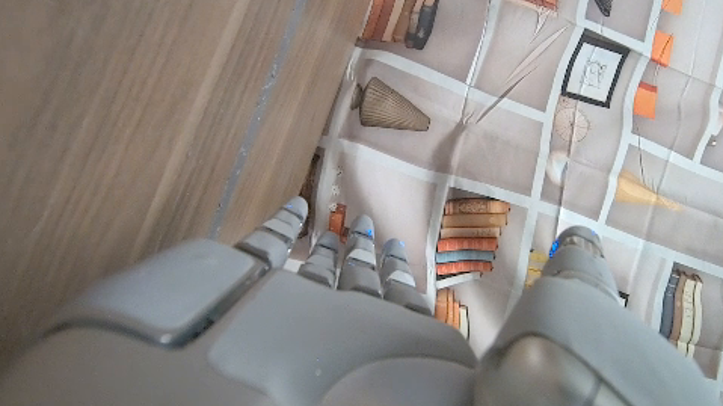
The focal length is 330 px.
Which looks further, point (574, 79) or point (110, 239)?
point (574, 79)

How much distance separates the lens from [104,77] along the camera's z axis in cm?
13.9

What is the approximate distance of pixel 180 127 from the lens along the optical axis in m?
0.194

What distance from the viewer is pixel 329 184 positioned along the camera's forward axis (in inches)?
21.30

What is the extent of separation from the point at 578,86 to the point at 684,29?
23.1cm

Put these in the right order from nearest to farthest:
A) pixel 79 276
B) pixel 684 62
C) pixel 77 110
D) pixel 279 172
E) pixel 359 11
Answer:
pixel 77 110 → pixel 79 276 → pixel 279 172 → pixel 359 11 → pixel 684 62

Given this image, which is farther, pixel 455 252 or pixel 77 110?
pixel 455 252

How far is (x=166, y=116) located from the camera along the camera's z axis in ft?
0.590

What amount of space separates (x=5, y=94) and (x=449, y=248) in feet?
1.706

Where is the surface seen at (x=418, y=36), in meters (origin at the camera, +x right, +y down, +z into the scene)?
(0.098, -0.254, 0.557)

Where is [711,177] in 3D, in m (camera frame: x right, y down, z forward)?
(0.648, -0.045, 0.553)

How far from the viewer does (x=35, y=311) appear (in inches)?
5.71

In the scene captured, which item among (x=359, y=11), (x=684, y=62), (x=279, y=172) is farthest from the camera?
(x=684, y=62)

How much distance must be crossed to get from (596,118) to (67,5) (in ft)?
2.218

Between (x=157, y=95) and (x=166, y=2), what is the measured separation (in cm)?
3.7

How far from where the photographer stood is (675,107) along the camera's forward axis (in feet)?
1.824

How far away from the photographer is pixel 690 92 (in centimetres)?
55.7

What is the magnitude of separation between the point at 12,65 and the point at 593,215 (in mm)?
660

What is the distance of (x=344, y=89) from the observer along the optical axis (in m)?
0.547

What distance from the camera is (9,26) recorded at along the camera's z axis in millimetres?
105

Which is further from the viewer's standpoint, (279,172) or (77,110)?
(279,172)

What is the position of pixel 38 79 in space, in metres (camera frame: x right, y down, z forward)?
(-0.098, -0.035, 0.117)

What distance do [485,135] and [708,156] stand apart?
0.430 metres
